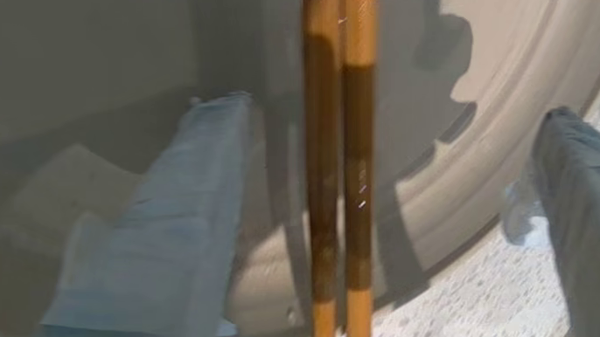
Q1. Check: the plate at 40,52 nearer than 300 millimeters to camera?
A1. yes

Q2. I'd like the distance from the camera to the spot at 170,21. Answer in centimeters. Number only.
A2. 13.2

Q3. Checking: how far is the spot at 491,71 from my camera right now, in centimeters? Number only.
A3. 17.4

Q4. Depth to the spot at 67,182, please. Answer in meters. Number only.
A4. 0.134

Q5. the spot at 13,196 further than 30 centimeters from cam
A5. no

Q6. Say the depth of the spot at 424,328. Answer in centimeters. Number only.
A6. 23.4

